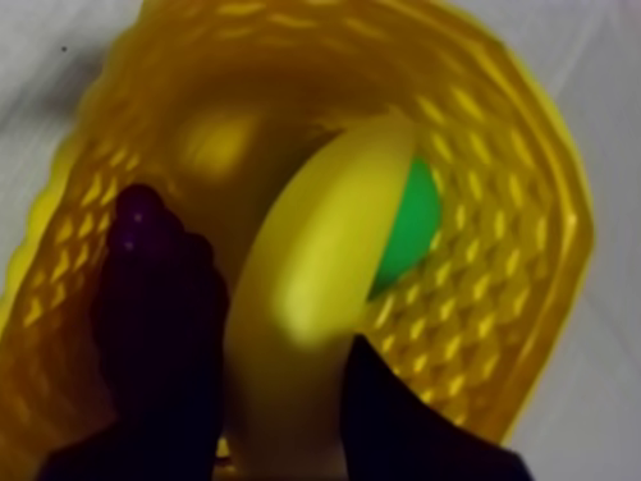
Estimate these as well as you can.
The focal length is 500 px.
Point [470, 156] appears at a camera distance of 0.21 m.
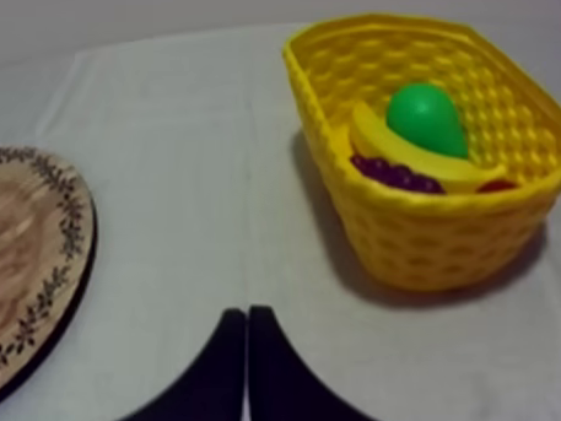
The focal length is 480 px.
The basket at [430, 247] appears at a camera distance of 0.26 m.
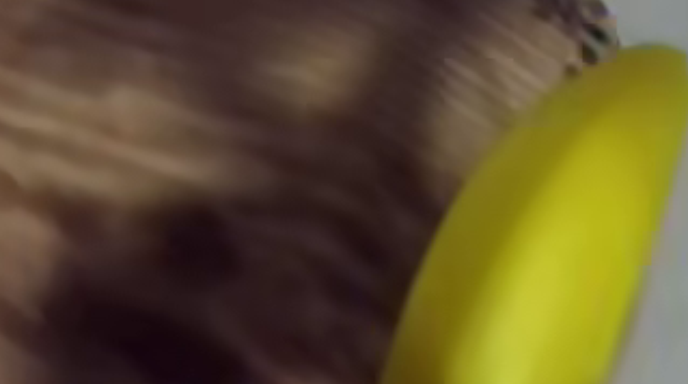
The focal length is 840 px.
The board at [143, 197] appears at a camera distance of 0.27 m.
